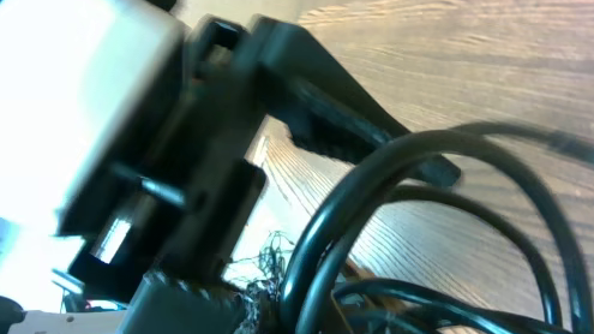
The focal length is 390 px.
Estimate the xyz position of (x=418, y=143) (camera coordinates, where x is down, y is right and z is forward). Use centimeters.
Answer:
(-0.5, 2.6, 8.4)

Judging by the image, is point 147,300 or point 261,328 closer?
point 261,328

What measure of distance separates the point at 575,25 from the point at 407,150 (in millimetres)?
313

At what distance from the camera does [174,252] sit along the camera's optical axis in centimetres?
13.5

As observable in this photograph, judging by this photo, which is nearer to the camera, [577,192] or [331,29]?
[577,192]

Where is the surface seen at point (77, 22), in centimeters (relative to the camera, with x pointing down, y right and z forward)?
(-2.3, -3.5, 6.2)

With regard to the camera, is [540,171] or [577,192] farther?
[540,171]

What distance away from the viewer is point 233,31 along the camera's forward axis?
135 millimetres

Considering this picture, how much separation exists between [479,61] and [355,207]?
37.1 centimetres

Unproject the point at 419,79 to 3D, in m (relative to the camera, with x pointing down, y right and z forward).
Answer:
(-0.105, 0.147, 0.463)

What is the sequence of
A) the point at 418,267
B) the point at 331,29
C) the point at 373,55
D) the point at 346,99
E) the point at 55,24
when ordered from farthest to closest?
the point at 331,29, the point at 373,55, the point at 418,267, the point at 346,99, the point at 55,24

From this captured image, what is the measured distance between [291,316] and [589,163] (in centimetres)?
29.8

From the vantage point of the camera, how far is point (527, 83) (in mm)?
331

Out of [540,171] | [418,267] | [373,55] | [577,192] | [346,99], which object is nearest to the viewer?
[346,99]

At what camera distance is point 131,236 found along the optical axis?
124 mm

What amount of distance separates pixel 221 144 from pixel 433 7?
42.3 centimetres

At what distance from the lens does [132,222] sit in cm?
12.4

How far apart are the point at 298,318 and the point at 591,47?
33.2 cm

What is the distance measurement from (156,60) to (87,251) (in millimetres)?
78

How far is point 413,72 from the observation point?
1.558 ft

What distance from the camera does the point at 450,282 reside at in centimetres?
37.5

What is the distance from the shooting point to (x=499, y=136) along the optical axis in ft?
1.146

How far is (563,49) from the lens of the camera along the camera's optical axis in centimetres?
30.6
